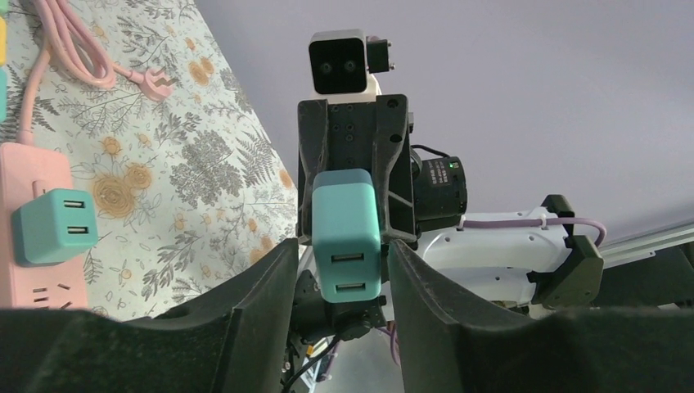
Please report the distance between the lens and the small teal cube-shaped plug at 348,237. 13.3 cm
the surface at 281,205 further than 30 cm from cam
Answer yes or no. yes
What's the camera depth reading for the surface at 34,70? 30.9 cm
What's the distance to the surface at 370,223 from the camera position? 13.7 cm
